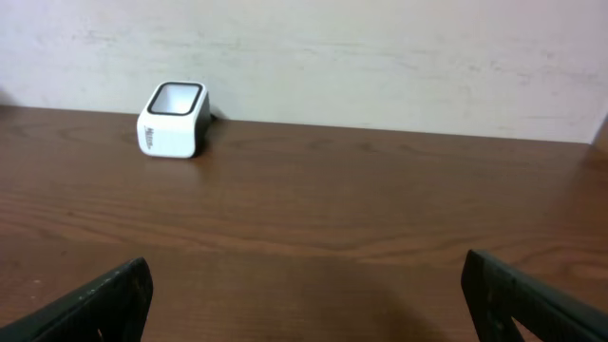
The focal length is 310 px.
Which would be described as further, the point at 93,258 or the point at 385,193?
the point at 385,193

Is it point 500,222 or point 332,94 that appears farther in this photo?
point 332,94

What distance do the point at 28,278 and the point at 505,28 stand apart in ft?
2.31

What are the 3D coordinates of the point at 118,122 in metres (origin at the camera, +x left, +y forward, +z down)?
(0.345, 0.578, -0.090)

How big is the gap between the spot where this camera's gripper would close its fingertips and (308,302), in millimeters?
195

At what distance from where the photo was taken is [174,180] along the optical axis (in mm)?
422

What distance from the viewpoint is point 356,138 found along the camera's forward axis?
56.7 centimetres

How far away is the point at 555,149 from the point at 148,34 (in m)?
0.77

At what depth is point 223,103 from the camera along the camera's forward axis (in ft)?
1.96

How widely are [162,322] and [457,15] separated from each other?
0.58m

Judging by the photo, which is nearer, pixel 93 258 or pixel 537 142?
pixel 93 258

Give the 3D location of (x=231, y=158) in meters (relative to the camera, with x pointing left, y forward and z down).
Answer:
(0.110, 0.484, -0.018)

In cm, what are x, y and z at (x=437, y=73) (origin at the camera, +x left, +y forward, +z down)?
(-24.1, 54.3, -17.0)

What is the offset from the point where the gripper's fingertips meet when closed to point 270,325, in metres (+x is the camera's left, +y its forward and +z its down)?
(0.025, 0.156, 0.093)

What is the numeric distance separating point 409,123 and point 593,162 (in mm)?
315

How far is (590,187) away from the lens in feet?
1.51

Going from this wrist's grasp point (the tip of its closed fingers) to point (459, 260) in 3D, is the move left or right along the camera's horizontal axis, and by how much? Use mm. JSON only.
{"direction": "right", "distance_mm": 166}

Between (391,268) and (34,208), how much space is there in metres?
0.41

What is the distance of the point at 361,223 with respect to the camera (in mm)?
366

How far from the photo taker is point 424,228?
1.189 ft

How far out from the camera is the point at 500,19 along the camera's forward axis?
0.49 metres

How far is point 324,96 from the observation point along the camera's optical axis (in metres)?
0.58

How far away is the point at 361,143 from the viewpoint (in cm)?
54.9

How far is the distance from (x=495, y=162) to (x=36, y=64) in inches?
33.60

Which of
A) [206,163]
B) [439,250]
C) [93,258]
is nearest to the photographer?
[93,258]

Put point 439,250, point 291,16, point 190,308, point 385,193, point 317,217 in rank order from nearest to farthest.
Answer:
point 190,308 → point 439,250 → point 317,217 → point 385,193 → point 291,16

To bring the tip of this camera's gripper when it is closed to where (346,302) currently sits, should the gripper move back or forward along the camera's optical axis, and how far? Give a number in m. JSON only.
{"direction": "forward", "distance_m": 0.178}
